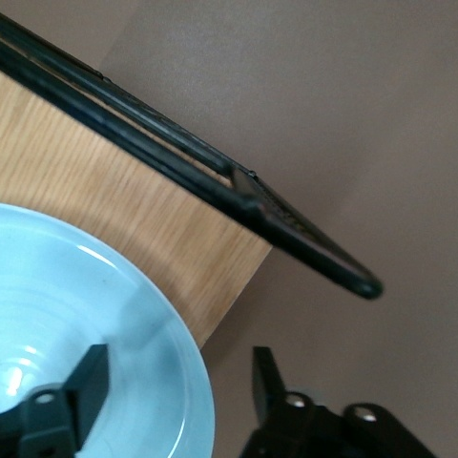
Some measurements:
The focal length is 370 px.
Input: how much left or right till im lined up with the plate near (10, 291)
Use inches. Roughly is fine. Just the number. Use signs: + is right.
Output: -3
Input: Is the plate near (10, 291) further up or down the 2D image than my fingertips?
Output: up
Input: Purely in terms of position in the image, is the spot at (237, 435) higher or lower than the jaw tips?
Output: lower
